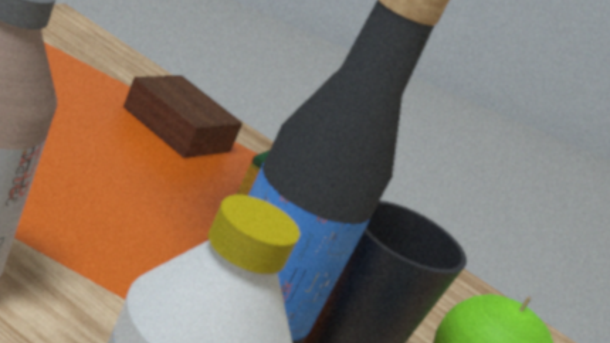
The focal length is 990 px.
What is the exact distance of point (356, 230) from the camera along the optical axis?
1.596 feet

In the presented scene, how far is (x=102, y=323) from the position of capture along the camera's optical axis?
0.522 metres

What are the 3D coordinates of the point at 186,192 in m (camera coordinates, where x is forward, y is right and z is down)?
(0.691, -0.083, 0.014)

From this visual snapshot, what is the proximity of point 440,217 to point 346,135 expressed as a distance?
2211 mm

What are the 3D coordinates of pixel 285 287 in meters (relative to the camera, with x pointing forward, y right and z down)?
(0.489, -0.009, 0.057)

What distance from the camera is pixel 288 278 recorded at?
1.597 feet

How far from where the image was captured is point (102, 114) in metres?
0.742

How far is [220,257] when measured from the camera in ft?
1.130

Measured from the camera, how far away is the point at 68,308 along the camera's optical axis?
52.1cm

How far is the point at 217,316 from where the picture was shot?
341 mm

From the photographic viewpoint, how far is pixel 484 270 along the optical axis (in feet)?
8.116
